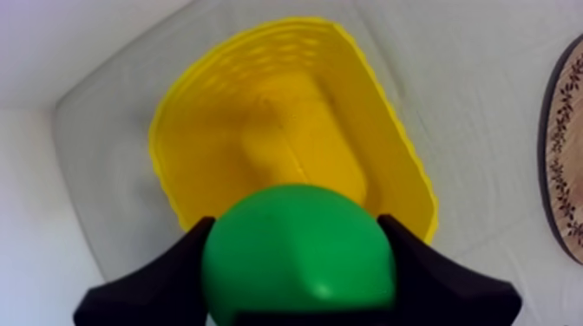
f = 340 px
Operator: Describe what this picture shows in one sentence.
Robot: A gripper with black fingers holds a shiny green rounded object near a yellow basket on a pale cloth-covered surface, with part of a patterned round item at the edge.
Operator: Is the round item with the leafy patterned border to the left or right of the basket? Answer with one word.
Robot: Right
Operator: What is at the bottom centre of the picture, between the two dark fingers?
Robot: A shiny green rounded object
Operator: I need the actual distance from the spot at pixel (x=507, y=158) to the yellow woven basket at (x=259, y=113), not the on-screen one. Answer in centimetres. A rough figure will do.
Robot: 28 cm.
